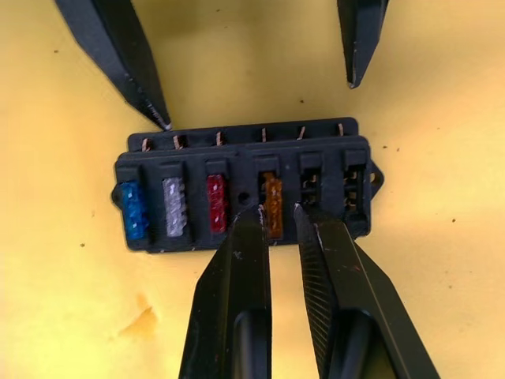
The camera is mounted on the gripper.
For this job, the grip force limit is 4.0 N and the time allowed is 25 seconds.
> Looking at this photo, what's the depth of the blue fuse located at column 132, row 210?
10.7 cm.
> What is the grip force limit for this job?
The grip force limit is 4.0 N.
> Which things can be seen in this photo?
A black fuse holder, blue, clear greyish, red and orange fuses, dark gripper fingers, two dark pointed parts and a yellowish speckled surface.
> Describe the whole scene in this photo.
A black fuse holder sits on a yellowish, speckled surface, with a row of coloured fuses in some of its slots and others left empty. Dark gripper fingers reach in from the bottom, and two dark pointed parts extend down from the top.
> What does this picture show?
It shows a close view of a black fuse holder with coloured fuses, with dark gripper fingers reaching toward it.
